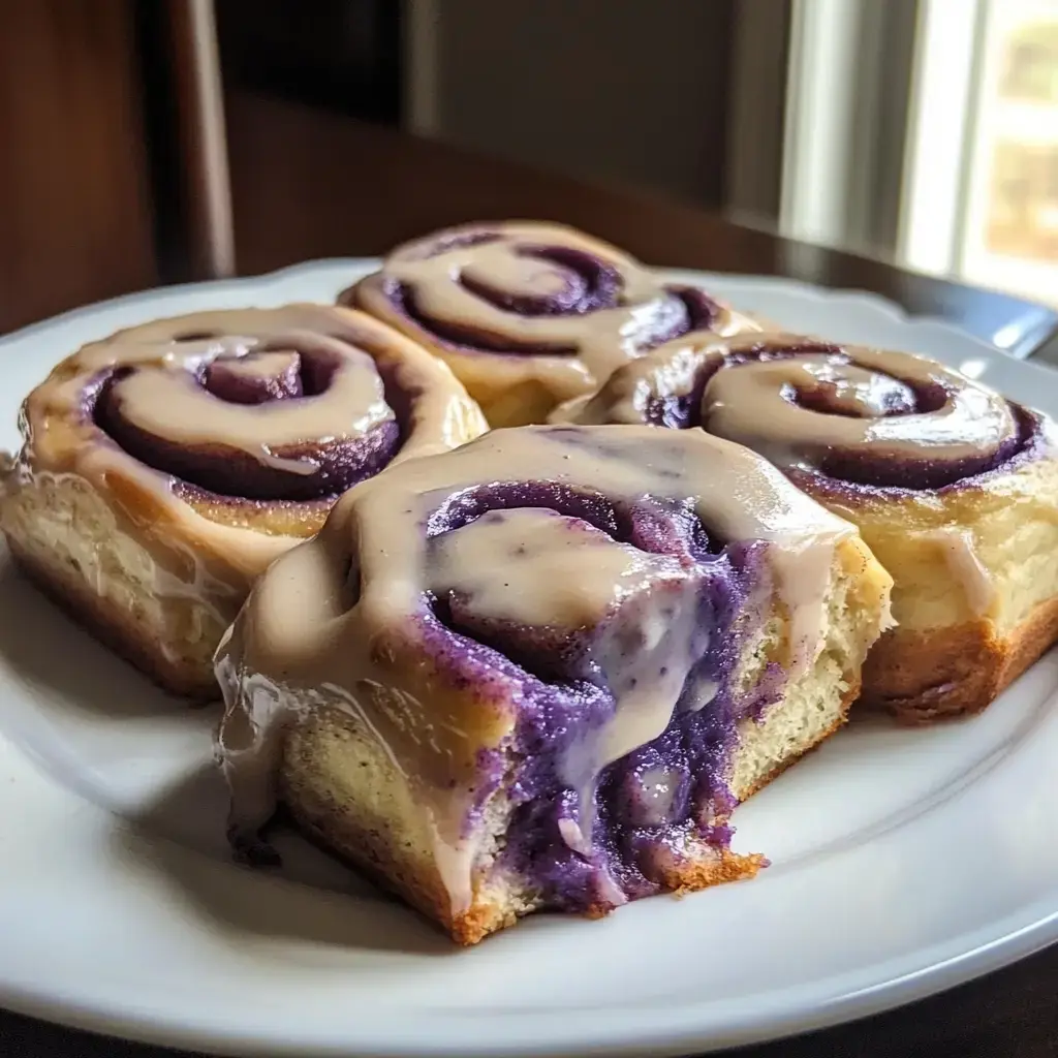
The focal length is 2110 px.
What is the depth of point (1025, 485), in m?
0.32
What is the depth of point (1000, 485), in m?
0.32
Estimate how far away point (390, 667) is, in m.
0.26
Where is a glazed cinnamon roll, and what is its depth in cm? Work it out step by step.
Pixel: (545, 670)
Endpoints: (222, 759), (883, 574)
Apparent size = √((883 − 222)² + (759 − 574)²) = 686 px
Physical size ≈ 9.0 cm
Distance = focal length × physical size / apparent size = 2110 × 9.0 / 686 = 27.7 cm
